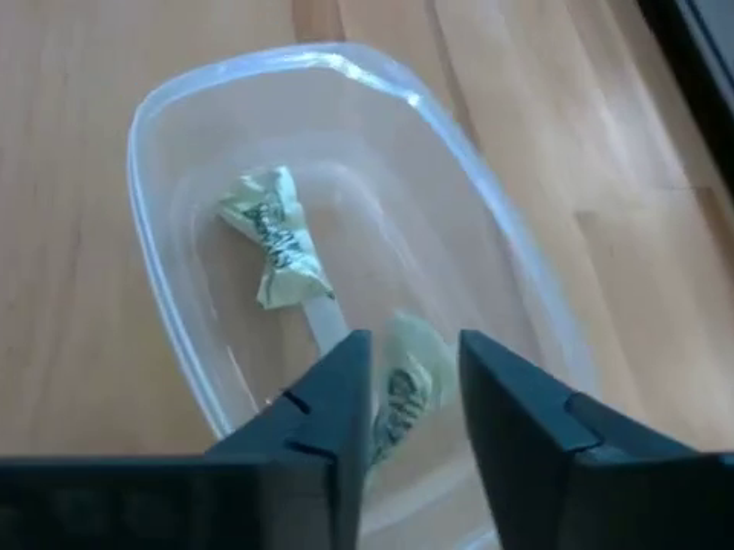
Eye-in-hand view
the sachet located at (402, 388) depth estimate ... 0.157 meters
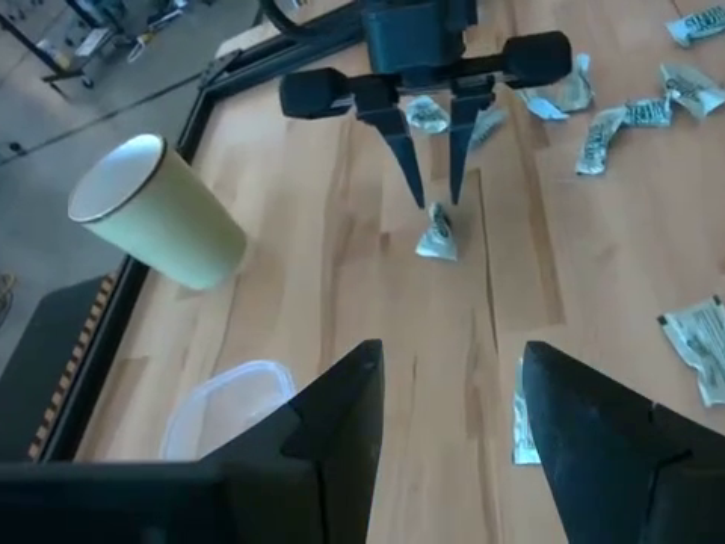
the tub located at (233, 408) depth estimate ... 0.373 meters
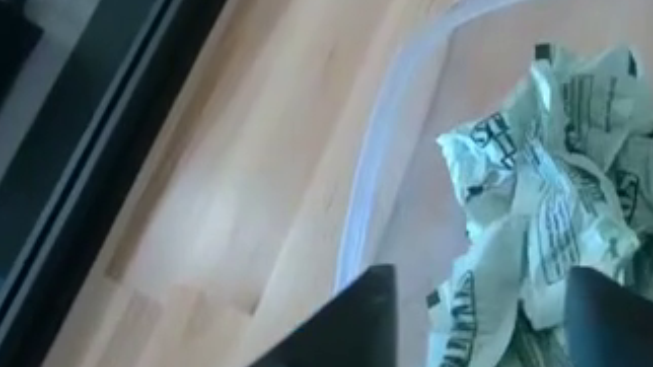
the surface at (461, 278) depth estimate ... 0.135 meters
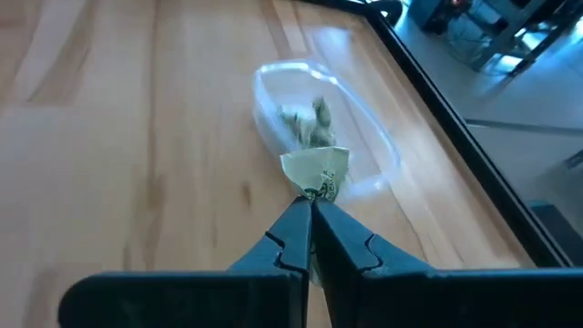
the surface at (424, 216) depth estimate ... 0.282 meters
